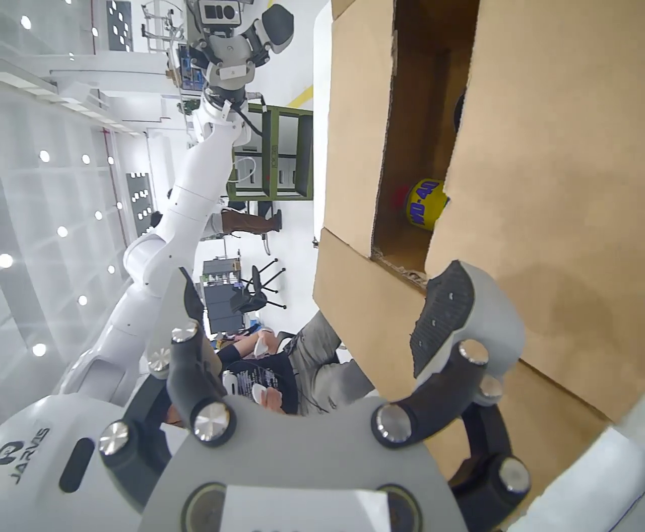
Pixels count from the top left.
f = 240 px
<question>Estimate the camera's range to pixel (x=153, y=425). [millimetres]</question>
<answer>Around 68 mm</answer>
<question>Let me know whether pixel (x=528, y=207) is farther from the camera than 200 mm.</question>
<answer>No</answer>
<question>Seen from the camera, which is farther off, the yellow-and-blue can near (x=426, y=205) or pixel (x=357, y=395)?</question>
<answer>Pixel (x=357, y=395)</answer>
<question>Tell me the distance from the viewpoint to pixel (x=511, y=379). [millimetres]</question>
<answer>Around 133 mm</answer>
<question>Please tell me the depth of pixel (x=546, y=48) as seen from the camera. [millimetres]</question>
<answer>Around 95 mm</answer>
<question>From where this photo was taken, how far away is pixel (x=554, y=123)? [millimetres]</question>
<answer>Around 99 mm</answer>
